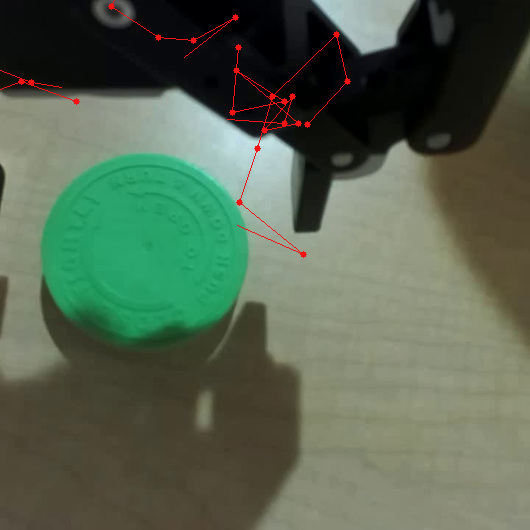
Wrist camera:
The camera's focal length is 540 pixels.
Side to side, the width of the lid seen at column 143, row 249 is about 2.8 inches.
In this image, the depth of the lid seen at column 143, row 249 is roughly 7.3 inches.
